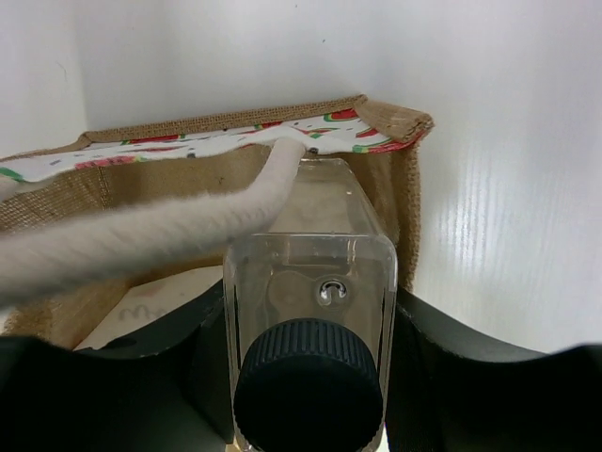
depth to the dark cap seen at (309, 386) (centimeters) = 7.9
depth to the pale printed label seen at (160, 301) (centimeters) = 25.0
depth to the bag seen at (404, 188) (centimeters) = 14.1
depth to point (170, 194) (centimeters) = 29.6
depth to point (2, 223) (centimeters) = 17.2
